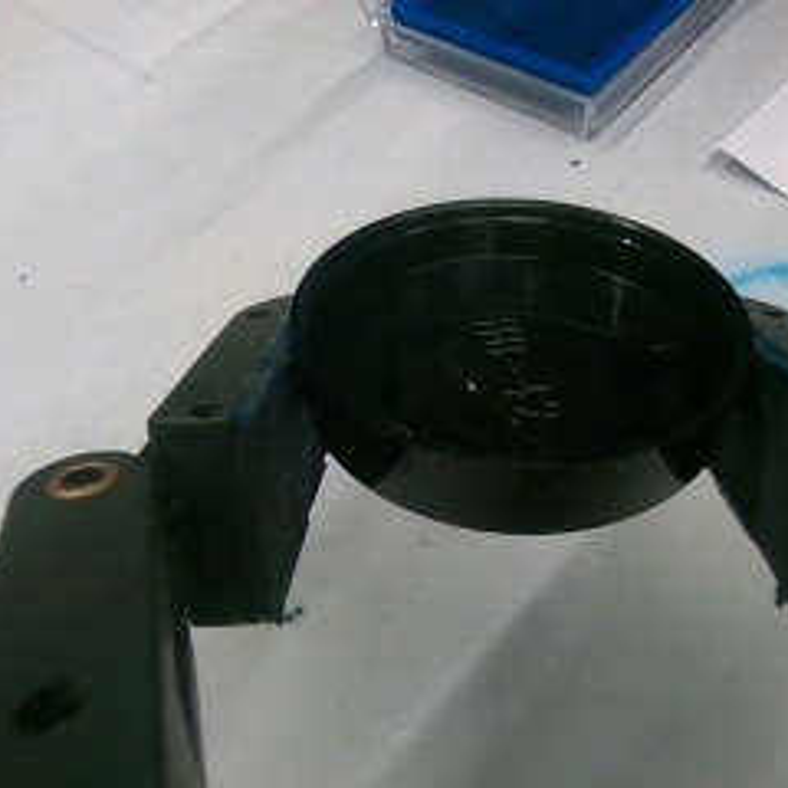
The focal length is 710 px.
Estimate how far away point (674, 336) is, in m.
0.110
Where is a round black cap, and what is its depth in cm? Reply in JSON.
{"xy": [523, 359], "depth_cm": 11.4}
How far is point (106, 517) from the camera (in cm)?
6.9
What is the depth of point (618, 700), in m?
0.129
